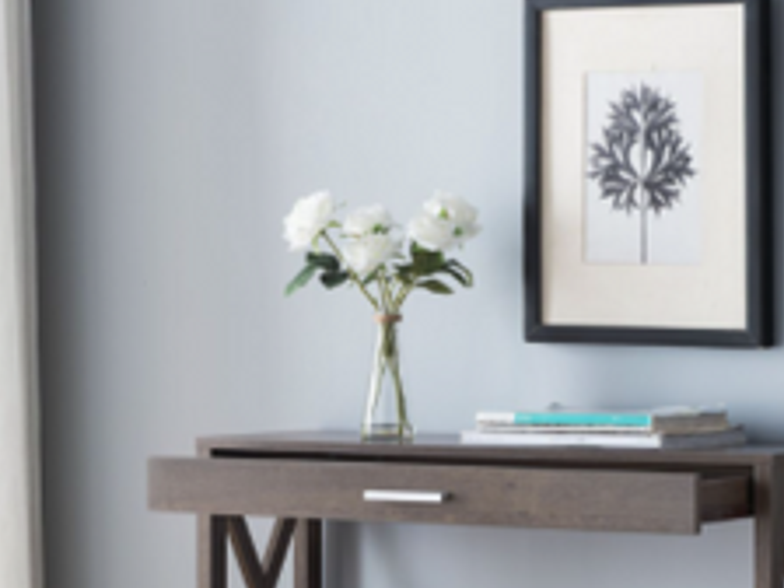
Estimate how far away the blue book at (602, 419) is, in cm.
343.4
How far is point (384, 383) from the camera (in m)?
3.705
